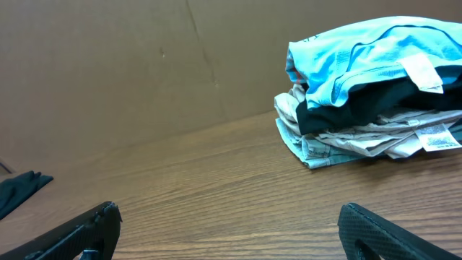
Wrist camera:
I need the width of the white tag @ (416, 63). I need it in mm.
Probably around 29 millimetres.
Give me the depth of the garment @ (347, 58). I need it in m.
Looks like 0.314 metres.
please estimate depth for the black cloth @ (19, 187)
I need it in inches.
Somewhere near 26.2 inches.
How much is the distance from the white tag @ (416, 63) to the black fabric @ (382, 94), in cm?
roughly 5.1 centimetres
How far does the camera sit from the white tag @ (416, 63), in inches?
Looks like 11.0 inches.
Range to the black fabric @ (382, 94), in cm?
It's 28.8 centimetres away.
